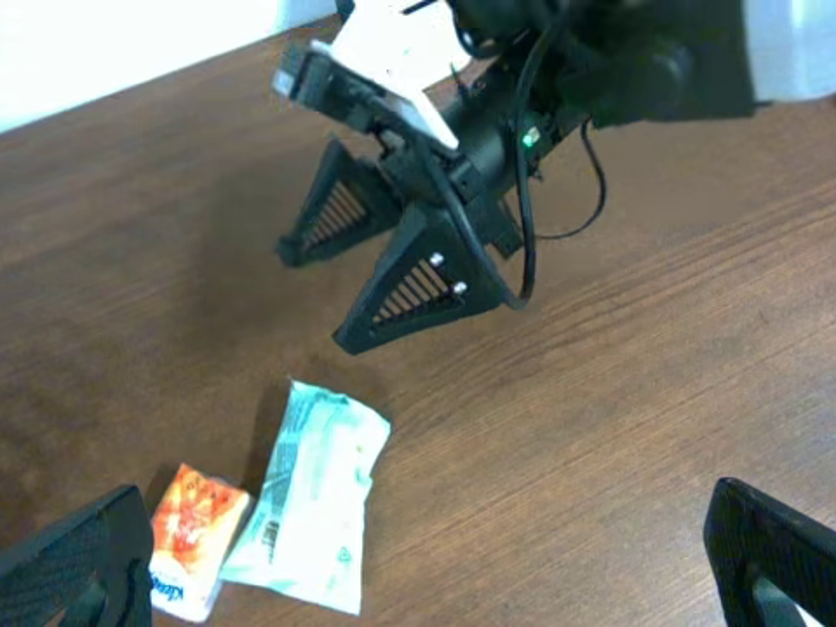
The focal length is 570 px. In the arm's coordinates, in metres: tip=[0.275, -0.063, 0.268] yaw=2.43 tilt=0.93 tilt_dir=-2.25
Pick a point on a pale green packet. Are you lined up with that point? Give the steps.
Pale green packet: at (296, 551)
Spot straight below the gripper: (445, 576)
Gap right in the image: about -0.084 m
Gap up in the image: about 0.011 m
Image right, in the arm's axes = (cos(yaw), sin(yaw)) = (cos(2.43), sin(2.43)) = (-0.757, 0.653)
Image up, in the arm's axes = (-sin(yaw), cos(yaw)) = (-0.653, -0.757)
Move = gap right * image right + gap up * image up = -0.084 * (-0.757, 0.653) + 0.011 * (-0.653, -0.757) = (0.056, -0.063) m
Goal = tip + move = (0.275, -0.063) + (0.056, -0.063) = (0.331, -0.126) m
Length of the move = sqrt(0.056^2 + (-0.063)^2) = 0.084 m
Lined up (within 0.02 m)? 0.084 >= 0.02, so no
